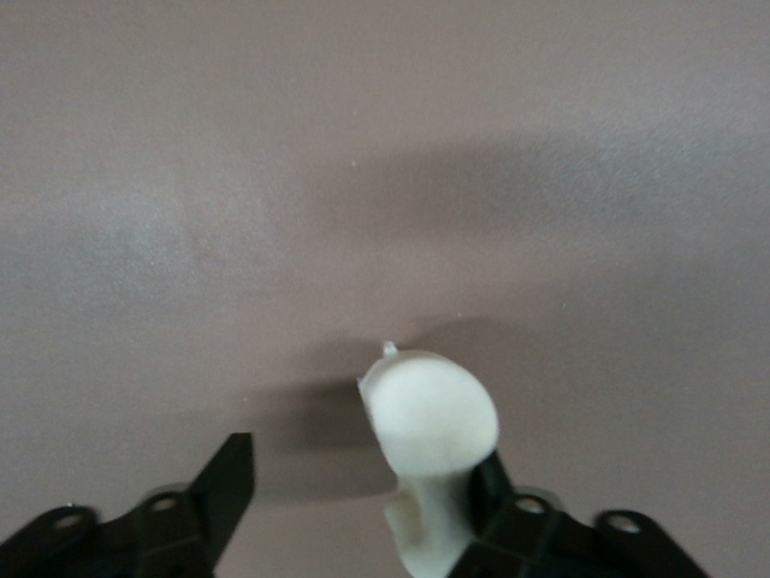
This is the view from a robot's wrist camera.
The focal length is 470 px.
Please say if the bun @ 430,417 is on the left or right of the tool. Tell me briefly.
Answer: It's right for the bun @ 430,417.
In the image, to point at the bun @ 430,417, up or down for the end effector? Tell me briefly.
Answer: Camera frame says up.
